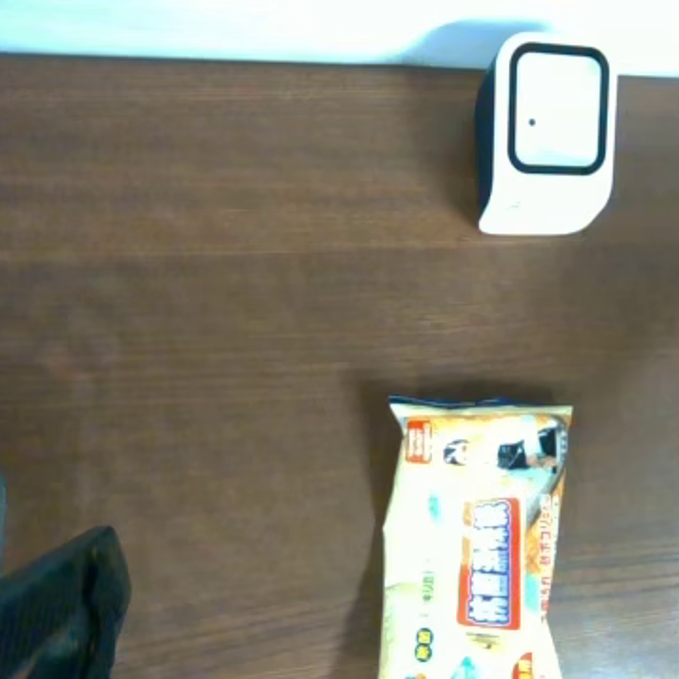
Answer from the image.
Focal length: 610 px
**Question:** Straight-line distance, gripper fingertips to the packet at (x=478, y=489) in m? No need to be exact. Tell me briefly.
**Answer:** Looks like 0.33 metres.

